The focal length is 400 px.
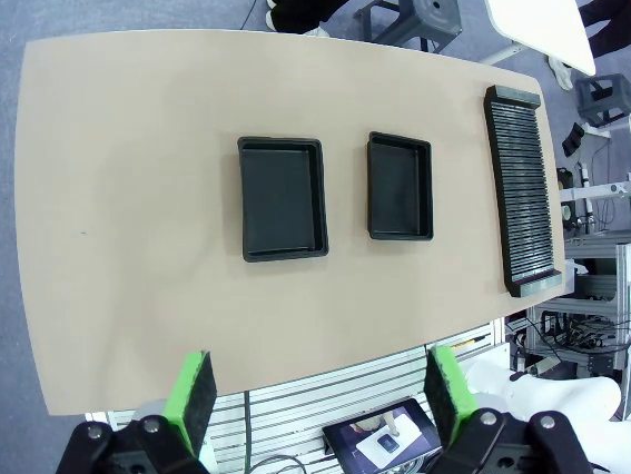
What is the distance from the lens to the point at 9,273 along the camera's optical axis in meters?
1.129

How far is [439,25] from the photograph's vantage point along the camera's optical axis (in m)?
1.419

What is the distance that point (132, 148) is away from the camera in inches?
21.66

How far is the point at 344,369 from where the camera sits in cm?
83.1

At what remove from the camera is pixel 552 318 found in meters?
1.917

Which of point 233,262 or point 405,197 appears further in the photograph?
point 405,197

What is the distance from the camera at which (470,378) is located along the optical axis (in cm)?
93.7

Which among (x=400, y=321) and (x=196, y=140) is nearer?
(x=196, y=140)

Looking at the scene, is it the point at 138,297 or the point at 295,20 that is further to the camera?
the point at 295,20

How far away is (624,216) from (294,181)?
3618mm

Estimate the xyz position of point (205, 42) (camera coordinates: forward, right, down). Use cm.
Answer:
(59.3, -18.3, -32.1)

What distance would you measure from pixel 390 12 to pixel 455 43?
48.7cm

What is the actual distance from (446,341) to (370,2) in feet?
5.422

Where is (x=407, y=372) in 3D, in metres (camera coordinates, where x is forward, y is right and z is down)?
(0.896, 0.218, 0.320)

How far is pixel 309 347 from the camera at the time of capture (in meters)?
0.657

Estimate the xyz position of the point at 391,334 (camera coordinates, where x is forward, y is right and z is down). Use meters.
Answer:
(0.721, 0.140, 0.181)

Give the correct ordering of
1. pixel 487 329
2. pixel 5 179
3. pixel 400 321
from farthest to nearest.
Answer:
pixel 5 179, pixel 487 329, pixel 400 321

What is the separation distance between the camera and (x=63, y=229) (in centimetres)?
50.7

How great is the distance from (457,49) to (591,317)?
5.455 feet

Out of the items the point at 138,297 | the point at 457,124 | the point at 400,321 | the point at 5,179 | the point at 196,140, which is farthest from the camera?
the point at 5,179

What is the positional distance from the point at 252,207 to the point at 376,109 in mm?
303

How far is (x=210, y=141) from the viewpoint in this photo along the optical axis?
599 millimetres

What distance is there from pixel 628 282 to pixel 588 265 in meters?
0.494
